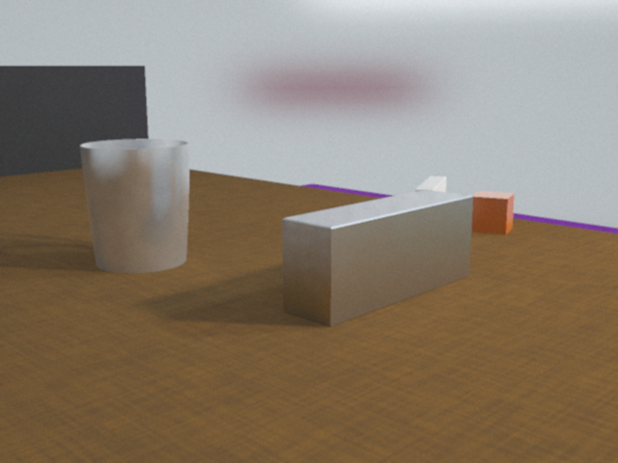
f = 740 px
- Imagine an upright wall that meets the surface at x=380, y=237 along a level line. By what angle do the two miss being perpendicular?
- Approximately 90°
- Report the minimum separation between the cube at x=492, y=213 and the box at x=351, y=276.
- Approximately 14.4 cm
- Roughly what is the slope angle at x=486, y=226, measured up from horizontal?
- Approximately 90°
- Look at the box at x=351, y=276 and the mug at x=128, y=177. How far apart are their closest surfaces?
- Approximately 13.8 cm
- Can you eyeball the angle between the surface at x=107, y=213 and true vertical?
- Approximately 4°
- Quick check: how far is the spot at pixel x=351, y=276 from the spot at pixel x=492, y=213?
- Approximately 29.0 cm
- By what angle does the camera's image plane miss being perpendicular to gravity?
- Approximately 78°
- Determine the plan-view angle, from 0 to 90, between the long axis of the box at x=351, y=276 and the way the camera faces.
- Approximately 44°
